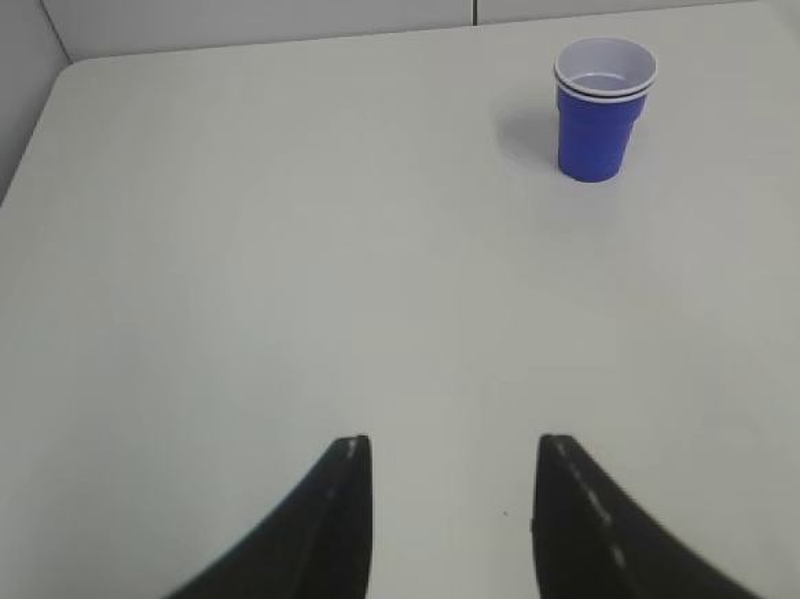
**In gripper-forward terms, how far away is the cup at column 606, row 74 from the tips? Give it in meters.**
0.412 m

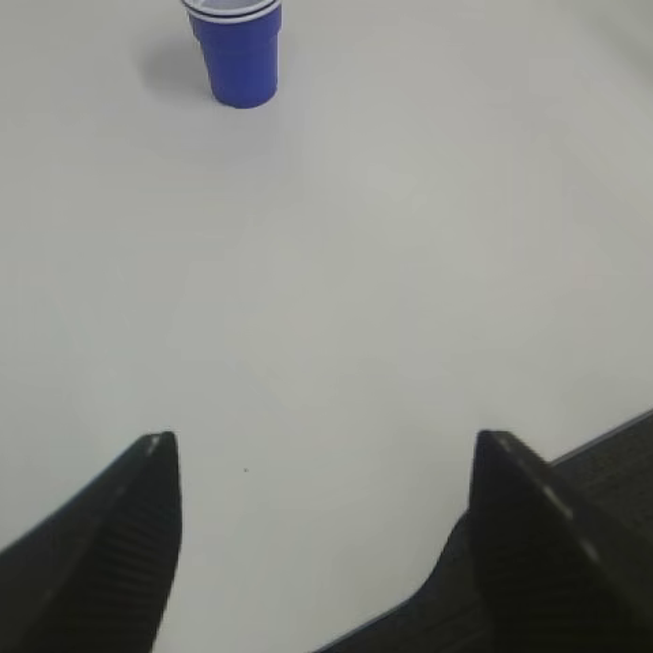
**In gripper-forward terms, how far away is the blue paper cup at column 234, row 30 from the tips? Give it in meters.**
0.218 m

